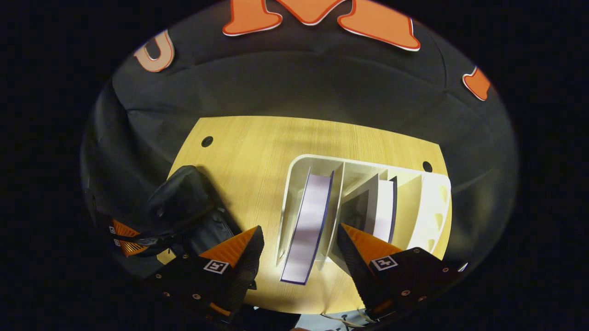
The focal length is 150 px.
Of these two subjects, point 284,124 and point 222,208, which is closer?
point 222,208

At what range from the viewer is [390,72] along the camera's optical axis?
0.663ft

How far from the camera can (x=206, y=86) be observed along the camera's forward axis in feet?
1.084

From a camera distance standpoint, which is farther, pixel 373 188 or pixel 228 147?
pixel 228 147

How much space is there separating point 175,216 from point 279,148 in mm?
399

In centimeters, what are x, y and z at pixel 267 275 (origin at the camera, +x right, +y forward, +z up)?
(-7.3, 29.0, -31.3)

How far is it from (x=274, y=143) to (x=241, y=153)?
11.3 centimetres

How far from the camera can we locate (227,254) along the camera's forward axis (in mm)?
84

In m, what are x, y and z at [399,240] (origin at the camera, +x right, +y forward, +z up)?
(0.211, 0.213, -0.163)

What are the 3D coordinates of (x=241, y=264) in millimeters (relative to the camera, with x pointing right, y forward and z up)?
(-37, 77, -73)

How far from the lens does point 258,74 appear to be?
0.968ft

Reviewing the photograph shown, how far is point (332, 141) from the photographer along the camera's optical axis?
44.8cm

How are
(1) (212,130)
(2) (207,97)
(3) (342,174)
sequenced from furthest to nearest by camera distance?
(1) (212,130) → (2) (207,97) → (3) (342,174)

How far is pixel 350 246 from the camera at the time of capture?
0.104m

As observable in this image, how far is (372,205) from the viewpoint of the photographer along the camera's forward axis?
0.160 meters

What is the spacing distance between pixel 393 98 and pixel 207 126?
685 mm

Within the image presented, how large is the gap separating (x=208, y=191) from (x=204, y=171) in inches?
5.00

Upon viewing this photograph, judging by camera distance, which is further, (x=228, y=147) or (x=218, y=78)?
(x=228, y=147)

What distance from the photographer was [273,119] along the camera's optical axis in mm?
512

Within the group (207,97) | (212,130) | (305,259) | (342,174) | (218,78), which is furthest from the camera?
(212,130)

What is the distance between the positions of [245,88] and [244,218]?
0.417 metres

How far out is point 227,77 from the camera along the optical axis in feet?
1.003

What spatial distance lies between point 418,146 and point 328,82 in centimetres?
43.6
